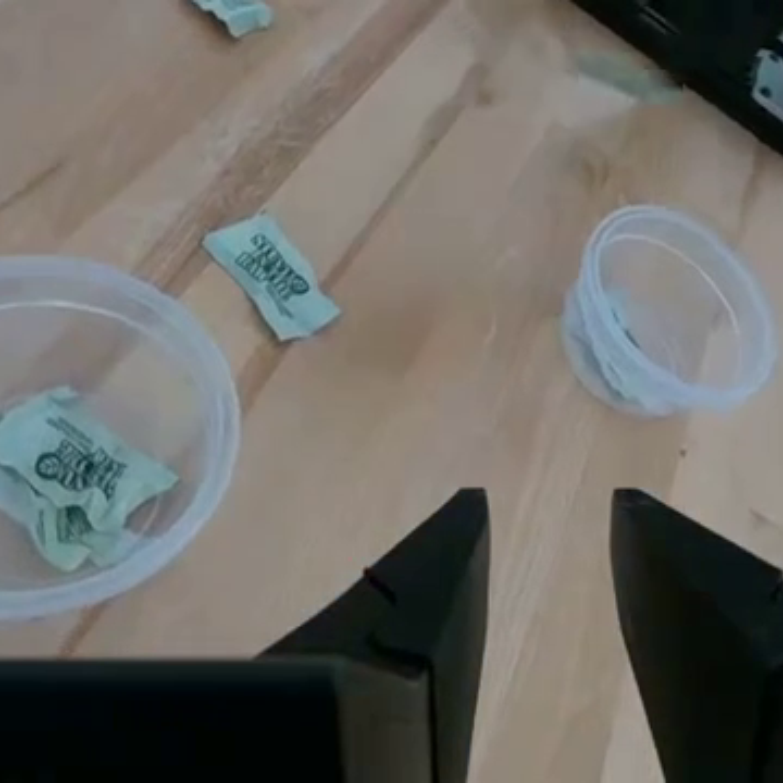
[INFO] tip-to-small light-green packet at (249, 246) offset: 11cm to the left / 1cm up / 21cm forward.
